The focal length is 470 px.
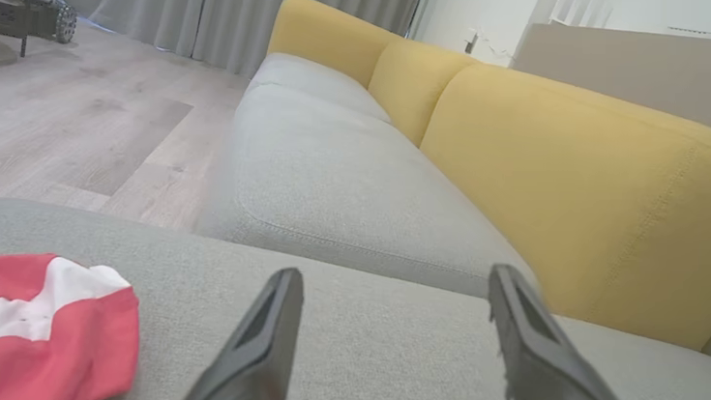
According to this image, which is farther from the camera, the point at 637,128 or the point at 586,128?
the point at 586,128

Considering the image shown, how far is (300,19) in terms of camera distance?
2.808 meters

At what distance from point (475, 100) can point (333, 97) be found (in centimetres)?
54.6

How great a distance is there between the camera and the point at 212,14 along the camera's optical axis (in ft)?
11.532

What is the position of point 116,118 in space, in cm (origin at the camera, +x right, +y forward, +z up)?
(-86.8, 182.1, 29.5)

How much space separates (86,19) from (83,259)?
3.698 m

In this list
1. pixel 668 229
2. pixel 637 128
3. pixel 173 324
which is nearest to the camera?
pixel 173 324

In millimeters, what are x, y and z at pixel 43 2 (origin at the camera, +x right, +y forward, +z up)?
(-1533, 2488, 972)

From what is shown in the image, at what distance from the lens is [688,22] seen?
1.386 meters

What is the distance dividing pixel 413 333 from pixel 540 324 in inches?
13.25

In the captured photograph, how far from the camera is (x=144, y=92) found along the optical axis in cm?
229.1

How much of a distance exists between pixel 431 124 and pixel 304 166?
3.116ft

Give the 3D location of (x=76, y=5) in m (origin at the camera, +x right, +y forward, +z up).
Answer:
(-1.870, 3.405, 1.310)

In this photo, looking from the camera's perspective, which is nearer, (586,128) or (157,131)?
(586,128)

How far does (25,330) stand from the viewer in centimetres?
23.7

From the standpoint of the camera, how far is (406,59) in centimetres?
220.7

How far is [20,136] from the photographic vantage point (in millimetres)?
1415

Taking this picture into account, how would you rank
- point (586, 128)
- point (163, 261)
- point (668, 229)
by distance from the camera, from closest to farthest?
point (163, 261)
point (668, 229)
point (586, 128)

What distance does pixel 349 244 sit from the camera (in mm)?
662

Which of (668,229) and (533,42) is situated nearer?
(668,229)

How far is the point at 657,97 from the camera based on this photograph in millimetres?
1133

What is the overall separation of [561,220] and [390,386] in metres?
0.640

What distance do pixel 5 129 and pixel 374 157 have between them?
3.632 ft
